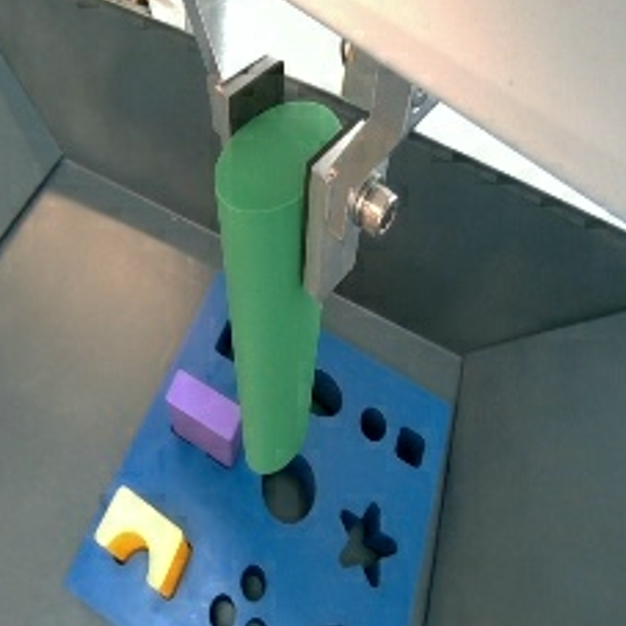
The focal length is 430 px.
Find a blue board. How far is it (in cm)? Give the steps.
Pixel: (370, 470)
Endpoints: (136, 441), (426, 589)
Apparent size = sqrt((426 - 136)**2 + (589 - 441)**2) = 326 px
True size ~ 25.9 cm
Distance from the camera = focal length * true size / apparent size = 430 * 25.9 / 326 = 34.2 cm
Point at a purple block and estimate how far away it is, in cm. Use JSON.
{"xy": [199, 417], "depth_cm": 30.1}
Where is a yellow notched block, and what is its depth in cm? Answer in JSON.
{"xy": [130, 525], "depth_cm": 27.1}
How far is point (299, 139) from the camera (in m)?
0.132
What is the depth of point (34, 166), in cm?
49.0
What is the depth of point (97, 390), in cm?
40.8
